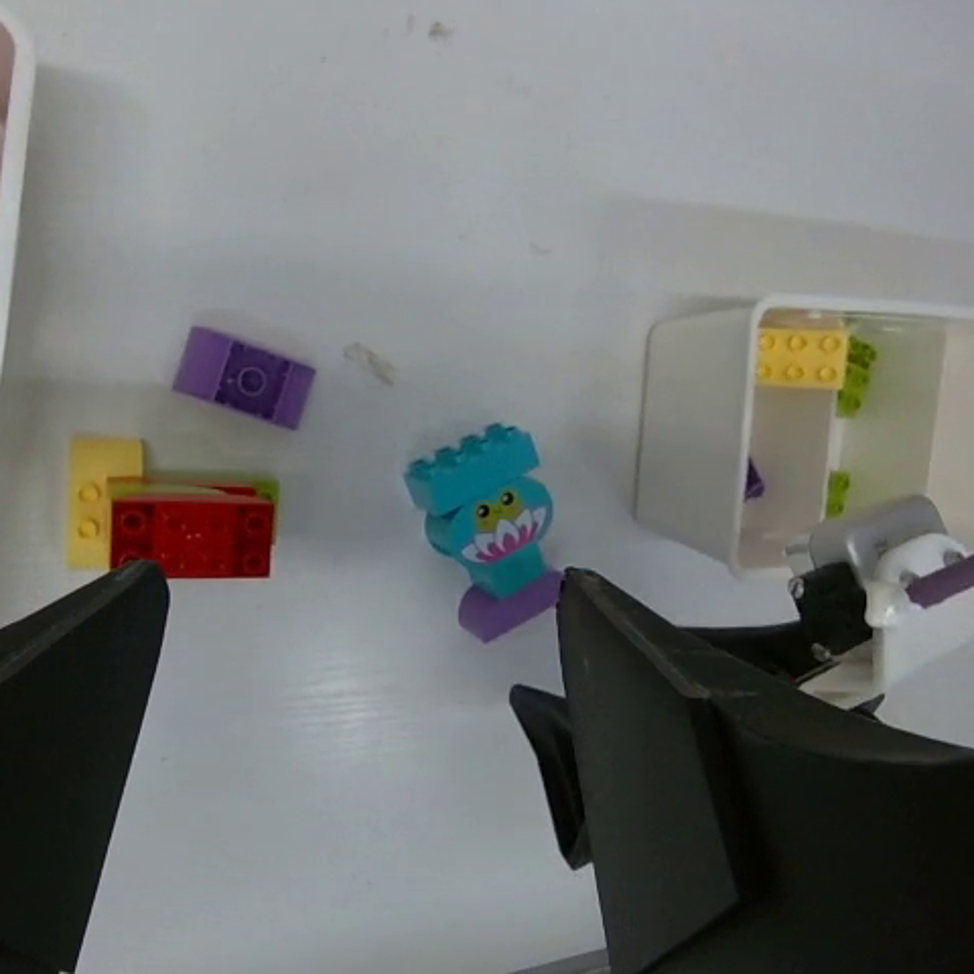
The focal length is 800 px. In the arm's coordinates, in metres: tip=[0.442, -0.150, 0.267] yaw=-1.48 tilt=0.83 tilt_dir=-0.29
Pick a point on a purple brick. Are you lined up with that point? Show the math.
Purple brick: pixel (224, 370)
Spot straight below the gripper: (174, 464)
Offset right in the image ≈ 0.020 m
Offset up in the image ≈ 0.045 m
Image right, in the arm's axes = (cos(yaw), sin(yaw)) = (cos(-1.48), sin(-1.48)) = (0.091, -0.996)
Image up, in the arm's axes = (-sin(yaw), cos(yaw)) = (0.996, 0.091)
Move = offset right × image right + offset up × image up = 0.020 × (0.091, -0.996) + 0.045 × (0.996, 0.091) = (0.047, -0.016) m
Goal = tip + move = (0.442, -0.150) + (0.047, -0.016) = (0.489, -0.166) m
Length of the move = √(0.047² + (-0.016)²) = 0.050 m
Lined up (within 0.02 m)? 0.050 ≥ 0.02, so no
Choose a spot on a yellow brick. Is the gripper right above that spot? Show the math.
Yellow brick: pixel (796, 356)
Spot straight below the gripper: (174, 464)
Offset right in the image ≈ 0.325 m
Offset up in the image ≈ 0.057 m
Image right, in the arm's axes = (cos(yaw), sin(yaw)) = (cos(-1.48), sin(-1.48)) = (0.091, -0.996)
Image up, in the arm's axes = (-sin(yaw), cos(yaw)) = (0.996, 0.091)
Move = offset right × image right + offset up × image up = 0.325 × (0.091, -0.996) + 0.057 × (0.996, 0.091) = (0.086, -0.319) m
Goal = tip + move = (0.442, -0.150) + (0.086, -0.319) = (0.528, -0.469) m
Length of the move = √(0.086² + (-0.319)²) = 0.330 m
Lined up (within 0.02 m)? 0.330 ≥ 0.02, so no
